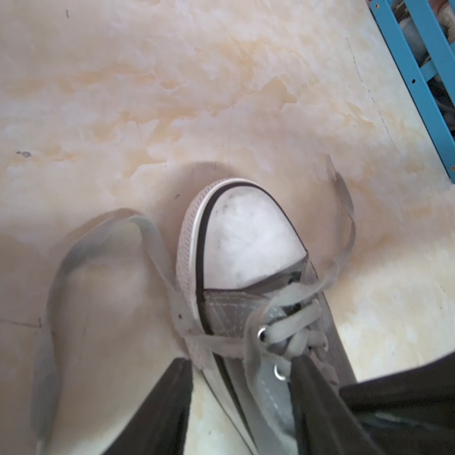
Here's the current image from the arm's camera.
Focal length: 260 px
(1) What's the approach-axis offset to the shoe at x=249, y=285 from the fingertips, in centimetres? Answer in a sentence.
Solution: I'd say 3.5 centimeters.
(2) From the gripper's perspective, how far above or below its aim is the shoe at x=249, y=285, in centimetres? Answer in a sentence.
Solution: It's 1.0 centimeters up.
